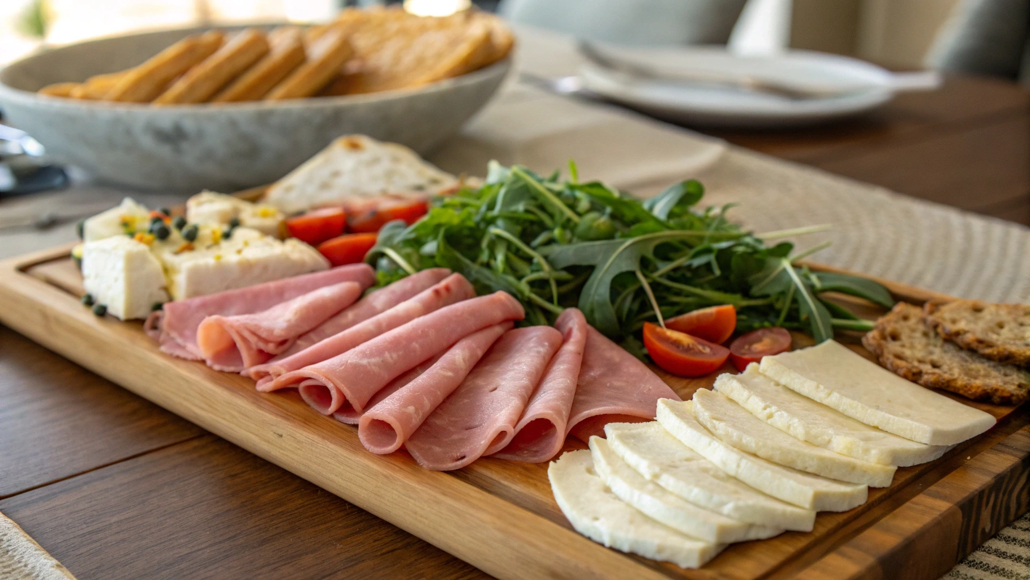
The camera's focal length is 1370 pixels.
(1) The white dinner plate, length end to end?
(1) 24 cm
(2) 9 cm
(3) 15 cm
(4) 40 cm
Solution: (1) 24 cm
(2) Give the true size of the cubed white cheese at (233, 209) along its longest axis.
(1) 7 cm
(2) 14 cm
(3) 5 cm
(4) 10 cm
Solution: (3) 5 cm
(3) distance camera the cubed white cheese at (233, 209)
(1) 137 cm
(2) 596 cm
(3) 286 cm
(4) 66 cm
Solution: (4) 66 cm
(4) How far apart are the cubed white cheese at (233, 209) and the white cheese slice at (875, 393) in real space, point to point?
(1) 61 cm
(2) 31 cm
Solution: (2) 31 cm
